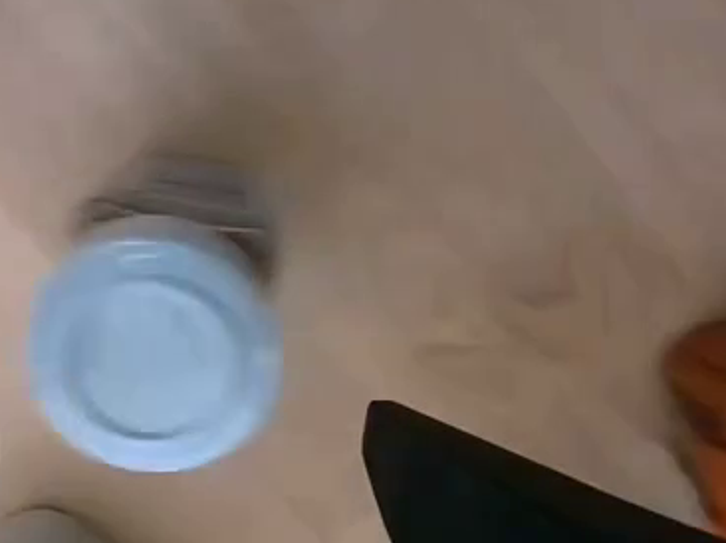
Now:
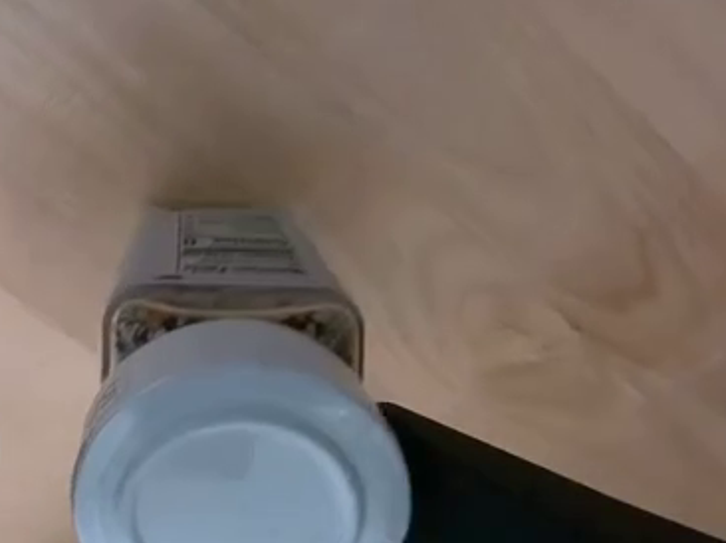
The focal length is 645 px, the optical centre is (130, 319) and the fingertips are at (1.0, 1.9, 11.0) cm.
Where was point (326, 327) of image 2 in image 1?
[251, 245]
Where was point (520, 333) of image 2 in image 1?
[454, 321]
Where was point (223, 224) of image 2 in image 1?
[196, 171]
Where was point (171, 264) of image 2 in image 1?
[143, 185]
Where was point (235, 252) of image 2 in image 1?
[196, 187]
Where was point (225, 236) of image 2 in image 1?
[193, 177]
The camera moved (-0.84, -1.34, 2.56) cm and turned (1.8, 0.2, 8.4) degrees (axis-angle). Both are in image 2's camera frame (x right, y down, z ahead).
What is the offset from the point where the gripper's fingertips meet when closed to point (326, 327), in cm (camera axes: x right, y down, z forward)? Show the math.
Same point in image 1: (251, 245)
Lens distortion: small
With the camera's turn undone = (251, 245) rotated by (-1.8, -0.2, -8.4) degrees = (238, 249)
Shift in x = 238 - 326 = -88 px
Pixels from centre = 238 - 130 = 108 px
Depth = (focal length * move right - pixels from centre * move ahead) / shift = (645 * (-0.84) - 108 * 2.56) / (-88) = (-541.8 - 276.48) / (-88) = -818.28 / (-88) = 9.3 cm
Right of the camera = (x - centre x) * depth / focal length = (326 - 130) * 9.3 / 645 = 2.8 cm
Down from the camera = (y - centre y) * depth / focal length = (327 - 319) * 9.3 / 645 = 0.1 cm
Offset = (right, down, depth) - fingertips = (2.8, 0.1, 9.3) - (1.0, 1.9, 11.0) = (1.8, -1.8, -1.7) cm
Is that point where the fingertips would close? no
